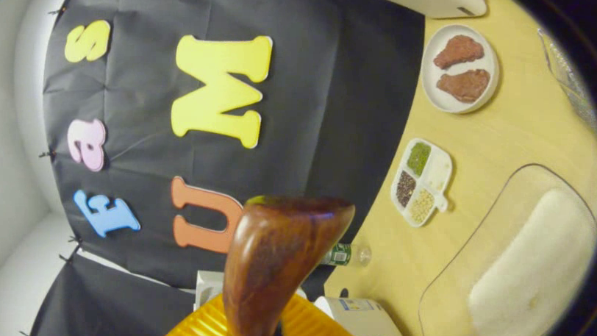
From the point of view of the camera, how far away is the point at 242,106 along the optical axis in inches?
24.95

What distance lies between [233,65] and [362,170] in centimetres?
48.9

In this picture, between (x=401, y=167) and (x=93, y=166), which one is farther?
(x=93, y=166)

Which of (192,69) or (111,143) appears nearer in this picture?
(192,69)

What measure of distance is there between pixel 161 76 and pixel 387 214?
31.47 inches

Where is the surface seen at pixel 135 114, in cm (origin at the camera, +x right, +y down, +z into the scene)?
(-51.6, -21.8, 62.5)

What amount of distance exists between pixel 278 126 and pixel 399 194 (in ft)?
1.232

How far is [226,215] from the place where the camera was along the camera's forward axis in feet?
2.432

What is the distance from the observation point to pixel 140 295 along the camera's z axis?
0.701 metres

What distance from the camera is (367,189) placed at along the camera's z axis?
0.692 meters

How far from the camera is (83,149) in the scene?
0.641 m

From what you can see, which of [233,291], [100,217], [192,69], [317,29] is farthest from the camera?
[100,217]

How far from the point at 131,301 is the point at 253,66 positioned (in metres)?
1.112

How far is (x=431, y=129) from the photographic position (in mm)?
471

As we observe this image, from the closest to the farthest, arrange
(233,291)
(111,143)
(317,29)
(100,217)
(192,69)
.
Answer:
(233,291)
(317,29)
(192,69)
(111,143)
(100,217)

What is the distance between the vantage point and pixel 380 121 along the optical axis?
2.040ft

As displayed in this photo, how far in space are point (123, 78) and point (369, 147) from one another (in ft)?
2.668

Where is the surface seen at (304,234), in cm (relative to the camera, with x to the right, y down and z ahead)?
(0.2, 2.0, 6.2)

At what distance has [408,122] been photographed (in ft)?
1.890

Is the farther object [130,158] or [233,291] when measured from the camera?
[130,158]

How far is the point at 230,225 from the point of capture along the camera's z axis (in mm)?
754

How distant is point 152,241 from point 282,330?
0.928m

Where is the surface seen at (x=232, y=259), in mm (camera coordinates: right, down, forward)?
(-19, 31, 64)
